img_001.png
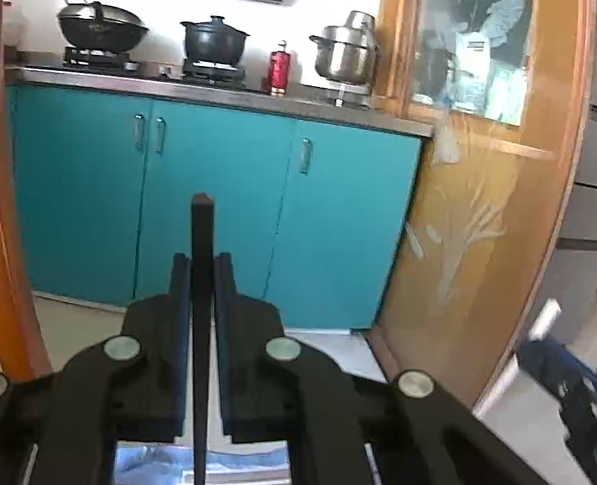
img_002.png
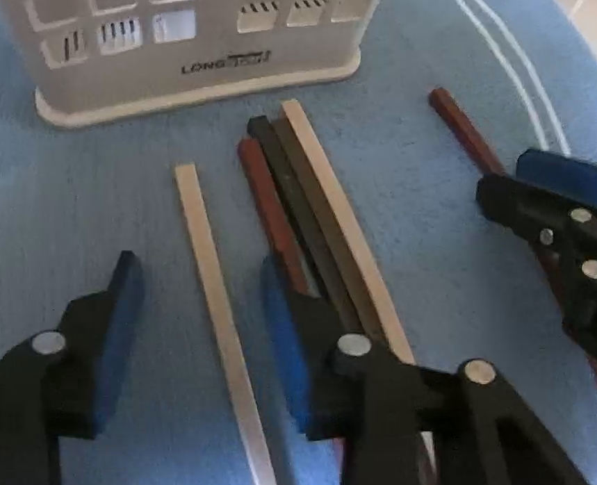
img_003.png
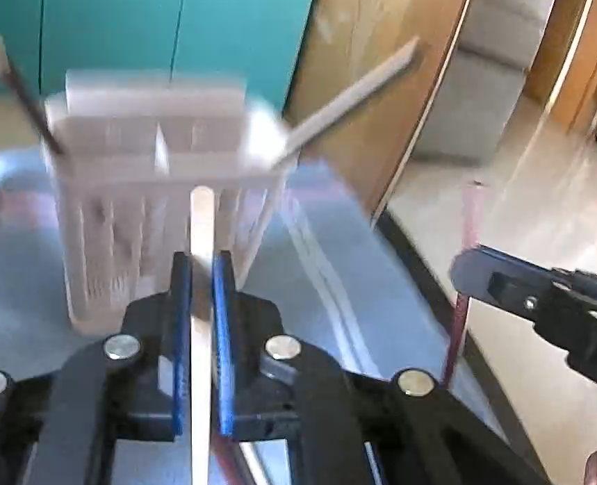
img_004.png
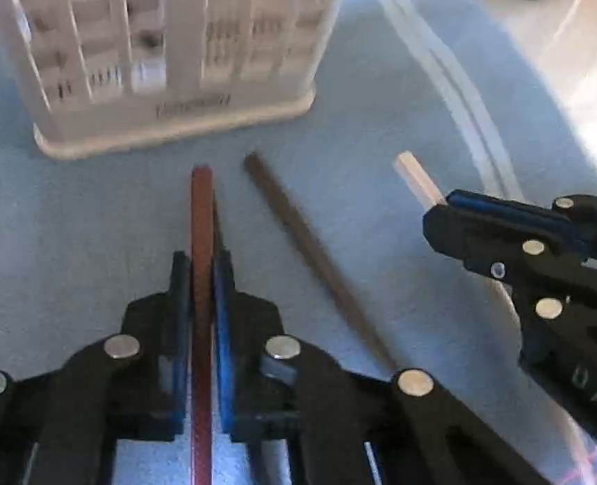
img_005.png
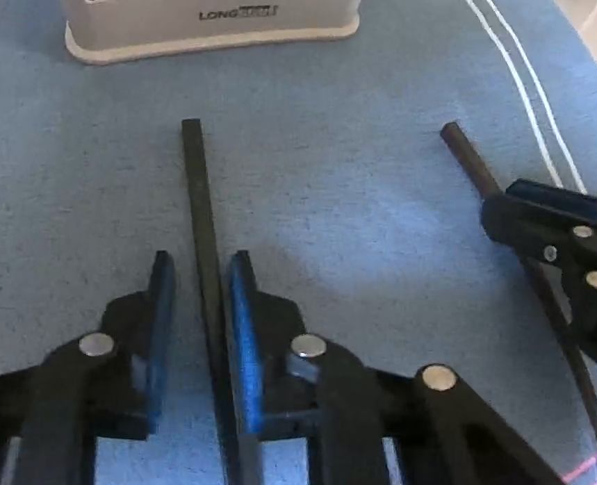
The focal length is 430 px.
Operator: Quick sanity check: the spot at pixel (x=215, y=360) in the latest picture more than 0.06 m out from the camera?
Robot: yes
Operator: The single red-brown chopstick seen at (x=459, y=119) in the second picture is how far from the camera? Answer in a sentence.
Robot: I'd estimate 0.16 m.
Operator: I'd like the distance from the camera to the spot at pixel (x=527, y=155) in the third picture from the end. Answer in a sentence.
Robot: The camera is 2.33 m from the spot at pixel (x=527, y=155) in the third picture from the end.
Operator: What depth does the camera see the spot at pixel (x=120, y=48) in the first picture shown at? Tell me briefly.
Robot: Depth: 1.20 m.
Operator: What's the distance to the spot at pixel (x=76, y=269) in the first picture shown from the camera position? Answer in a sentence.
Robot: The spot at pixel (x=76, y=269) in the first picture shown sits about 1.26 m away.
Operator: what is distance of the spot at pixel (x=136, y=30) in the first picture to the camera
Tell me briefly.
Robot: Approximately 1.20 m.
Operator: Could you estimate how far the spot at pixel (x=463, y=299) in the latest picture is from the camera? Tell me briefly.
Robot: About 0.14 m.
